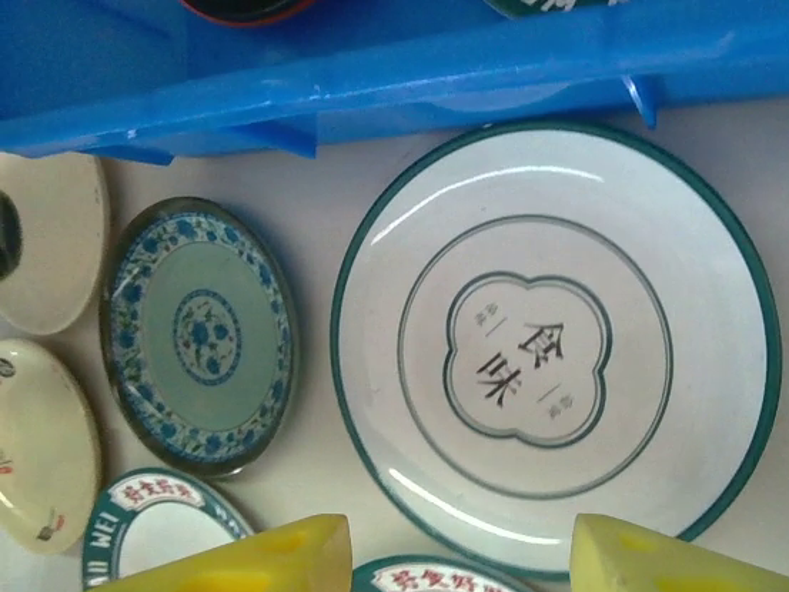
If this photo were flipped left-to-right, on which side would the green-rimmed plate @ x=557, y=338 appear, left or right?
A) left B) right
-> A)
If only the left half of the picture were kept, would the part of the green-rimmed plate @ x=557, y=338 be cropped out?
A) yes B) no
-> A)
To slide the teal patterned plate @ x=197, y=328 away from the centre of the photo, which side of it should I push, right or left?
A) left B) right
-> B)
